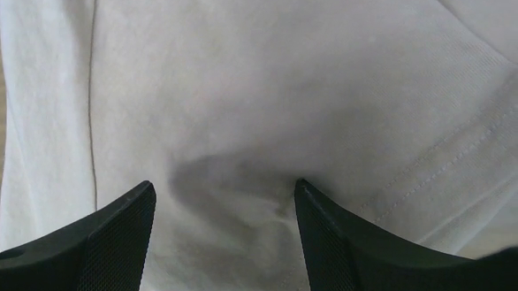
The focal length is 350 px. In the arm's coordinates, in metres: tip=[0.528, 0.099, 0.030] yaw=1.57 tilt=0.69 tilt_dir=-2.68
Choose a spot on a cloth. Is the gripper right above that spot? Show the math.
Cloth: at (220, 65)
Going straight down, the gripper lands at: (230, 181)
Offset right in the image ≈ -0.004 m
Offset up in the image ≈ 0.051 m
Image right, in the arm's axes = (cos(yaw), sin(yaw)) = (cos(1.57), sin(1.57)) = (0.001, 1.000)
Image up, in the arm's axes = (-sin(yaw), cos(yaw)) = (-1.000, 0.001)
Move = offset right × image right + offset up × image up = -0.004 × (0.001, 1.000) + 0.051 × (-1.000, 0.001) = (-0.051, -0.004) m
Goal = tip + move = (0.528, 0.099) + (-0.051, -0.004) = (0.477, 0.095) m
Length of the move = √((-0.051)² + (-0.004)²) = 0.051 m
Lined up (within 0.02 m)? 0.051 ≥ 0.02, so no
